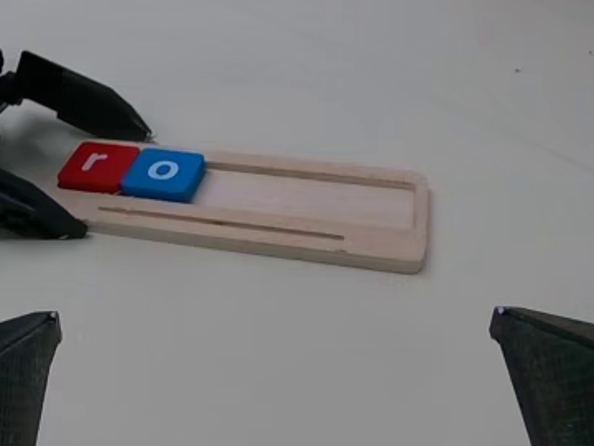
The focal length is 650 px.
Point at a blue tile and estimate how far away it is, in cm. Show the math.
Location: (163, 173)
Opposite edges: (128, 170), (202, 179)
Size in the image = sqrt((202 - 128)^2 + (179 - 170)^2) = 75 px
Real size ≈ 3.4 cm
Depth = focal length * real size / size in the image = 650 * 3.4 / 75 = 29.5 cm
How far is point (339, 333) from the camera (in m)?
0.234
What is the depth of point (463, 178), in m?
0.295
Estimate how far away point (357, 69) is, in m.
0.378
